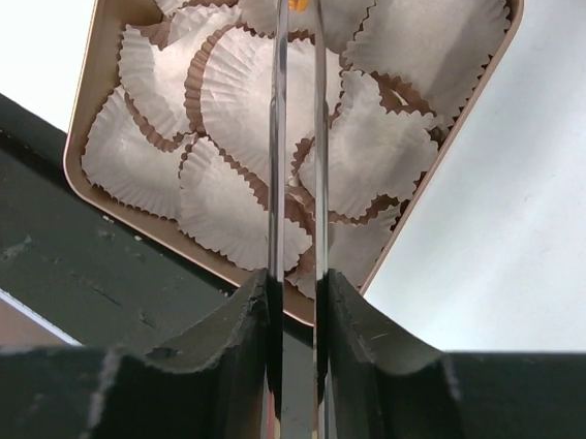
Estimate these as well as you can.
- please estimate depth for the spot at (473, 402)
[A] 6.8 centimeters [B] 1.5 centimeters [C] 0.7 centimeters [D] 3.1 centimeters
- D
- please estimate depth for the spot at (452, 135)
[A] 10.4 centimeters [B] 17.9 centimeters [C] 6.0 centimeters
- B
- please estimate depth for the spot at (104, 8)
[A] 20.7 centimeters [B] 30.9 centimeters [C] 69.2 centimeters [D] 46.3 centimeters
- A
- please estimate depth for the spot at (528, 273)
[A] 47.1 centimeters [B] 22.9 centimeters [C] 11.2 centimeters [D] 5.4 centimeters
- B
